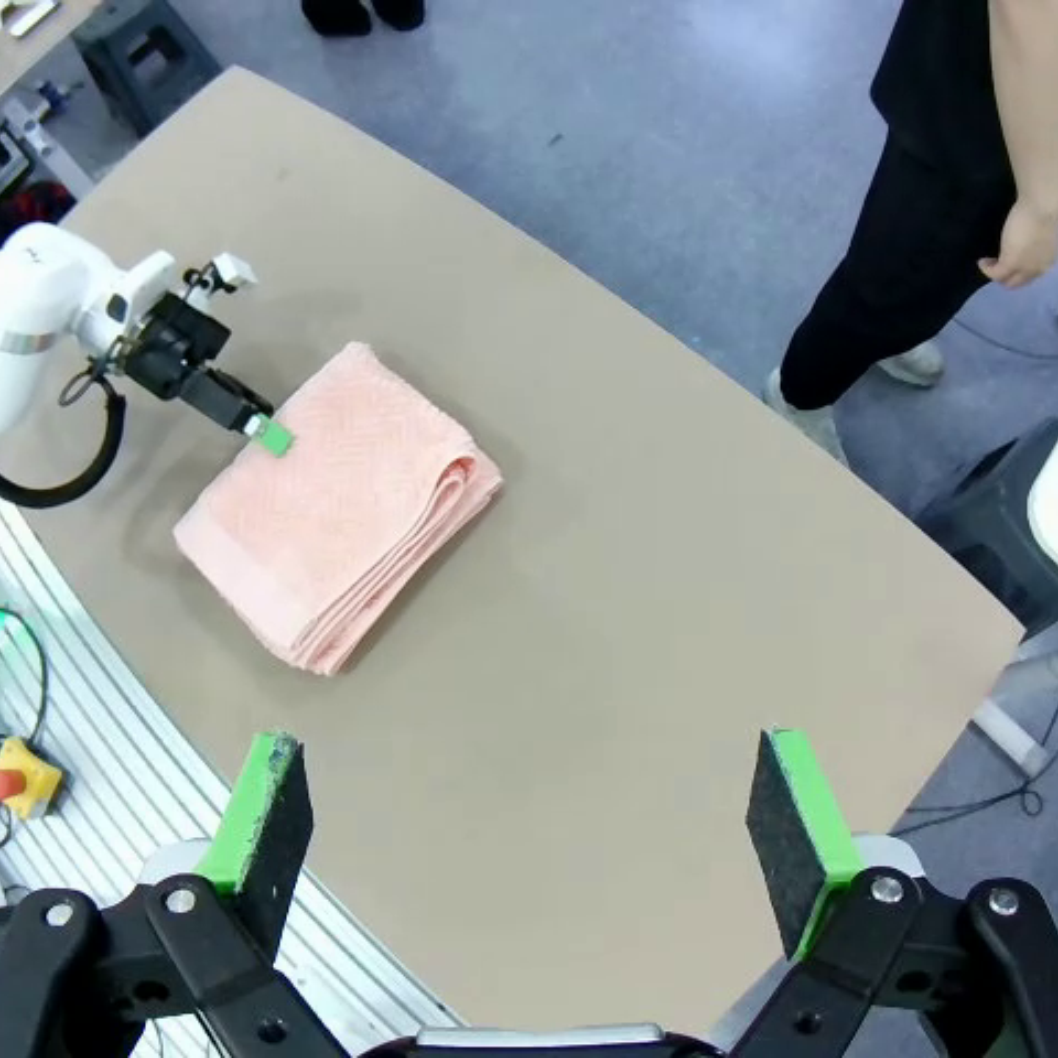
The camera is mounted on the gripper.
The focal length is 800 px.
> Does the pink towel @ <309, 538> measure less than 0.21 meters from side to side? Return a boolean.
true
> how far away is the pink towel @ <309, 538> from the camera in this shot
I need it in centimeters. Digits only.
68.1
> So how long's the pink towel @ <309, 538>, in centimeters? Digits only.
24.8
